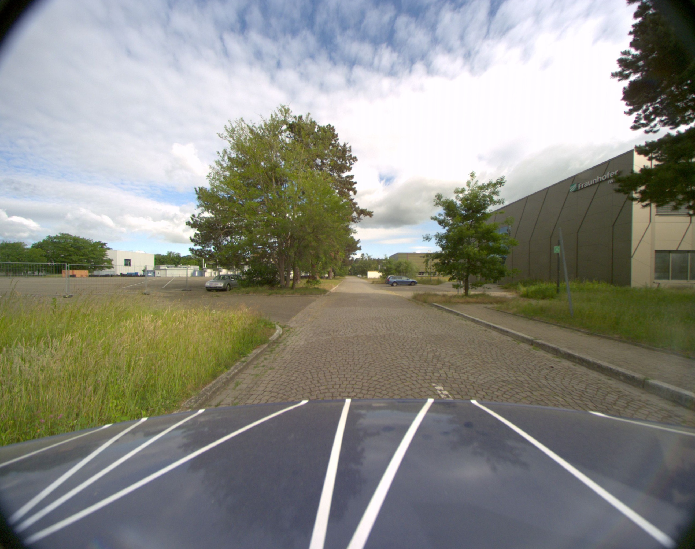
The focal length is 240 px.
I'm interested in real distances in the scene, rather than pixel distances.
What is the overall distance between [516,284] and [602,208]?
8.49 m

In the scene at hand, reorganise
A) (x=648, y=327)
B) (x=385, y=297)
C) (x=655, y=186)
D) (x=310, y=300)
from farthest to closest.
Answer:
(x=385, y=297), (x=310, y=300), (x=655, y=186), (x=648, y=327)

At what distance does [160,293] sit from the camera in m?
18.5

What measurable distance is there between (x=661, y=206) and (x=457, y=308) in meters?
7.24

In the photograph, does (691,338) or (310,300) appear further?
(310,300)

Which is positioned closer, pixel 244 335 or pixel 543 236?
pixel 244 335

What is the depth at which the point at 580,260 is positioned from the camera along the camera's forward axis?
20.4 meters

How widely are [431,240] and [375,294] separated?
7380 mm

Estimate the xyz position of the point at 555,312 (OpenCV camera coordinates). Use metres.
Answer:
(6.58, 1.13, 7.75)

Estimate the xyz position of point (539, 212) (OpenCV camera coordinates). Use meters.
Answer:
(19.42, -6.56, 24.92)

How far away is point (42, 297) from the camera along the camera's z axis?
588 inches

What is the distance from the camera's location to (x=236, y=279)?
23297 mm

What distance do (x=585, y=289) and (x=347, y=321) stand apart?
16.7m

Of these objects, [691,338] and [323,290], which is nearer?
[691,338]

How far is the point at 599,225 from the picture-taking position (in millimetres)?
18852

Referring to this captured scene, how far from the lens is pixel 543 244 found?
24405 mm

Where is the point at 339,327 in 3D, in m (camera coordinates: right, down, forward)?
(-0.31, 1.58, 7.75)

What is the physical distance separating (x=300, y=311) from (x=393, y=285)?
88.6 feet

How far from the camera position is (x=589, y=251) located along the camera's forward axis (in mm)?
19601

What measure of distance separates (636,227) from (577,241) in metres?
4.02

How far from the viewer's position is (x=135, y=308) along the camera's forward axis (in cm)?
545

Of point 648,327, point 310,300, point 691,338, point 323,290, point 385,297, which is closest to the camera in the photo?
point 691,338

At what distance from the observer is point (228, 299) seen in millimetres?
15836
